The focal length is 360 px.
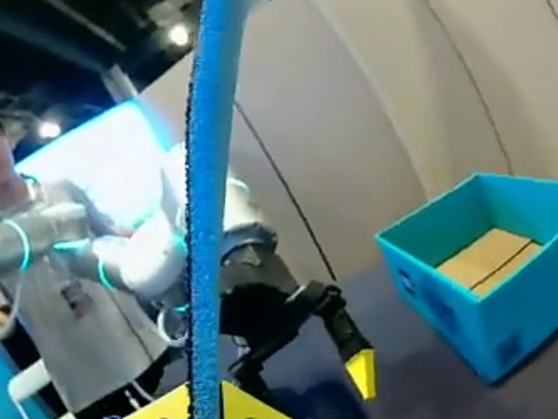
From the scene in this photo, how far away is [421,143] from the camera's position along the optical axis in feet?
5.893

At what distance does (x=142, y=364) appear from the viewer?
35.24 inches

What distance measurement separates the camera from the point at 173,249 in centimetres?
44.1

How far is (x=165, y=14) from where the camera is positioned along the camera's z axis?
516.0 centimetres

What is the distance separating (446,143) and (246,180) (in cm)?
117.2

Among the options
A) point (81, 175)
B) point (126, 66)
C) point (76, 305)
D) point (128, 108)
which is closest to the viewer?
point (76, 305)

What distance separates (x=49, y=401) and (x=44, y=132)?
4.474 metres

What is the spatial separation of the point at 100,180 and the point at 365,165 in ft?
4.640

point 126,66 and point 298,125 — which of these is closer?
point 298,125

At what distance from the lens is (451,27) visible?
181.8 cm

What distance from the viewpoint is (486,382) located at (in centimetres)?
38.2

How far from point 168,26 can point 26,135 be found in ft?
9.862

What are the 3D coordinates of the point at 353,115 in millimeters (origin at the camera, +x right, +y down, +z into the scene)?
(401, -492, 1790)

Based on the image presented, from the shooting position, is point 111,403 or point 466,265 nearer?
point 466,265

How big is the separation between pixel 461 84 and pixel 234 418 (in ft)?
7.502

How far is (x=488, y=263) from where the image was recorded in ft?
2.057

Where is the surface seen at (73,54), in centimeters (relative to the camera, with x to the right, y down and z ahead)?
(-298.9, -251.3, 441.7)

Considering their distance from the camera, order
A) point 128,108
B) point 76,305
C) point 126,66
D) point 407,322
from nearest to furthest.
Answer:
point 407,322 < point 76,305 < point 128,108 < point 126,66

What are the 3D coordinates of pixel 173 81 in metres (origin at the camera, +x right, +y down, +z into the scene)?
(-0.573, -0.754, 1.897)

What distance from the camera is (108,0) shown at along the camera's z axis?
4237 mm

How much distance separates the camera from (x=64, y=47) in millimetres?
4282

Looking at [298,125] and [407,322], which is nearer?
[407,322]

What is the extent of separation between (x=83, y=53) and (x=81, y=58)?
8.8 cm
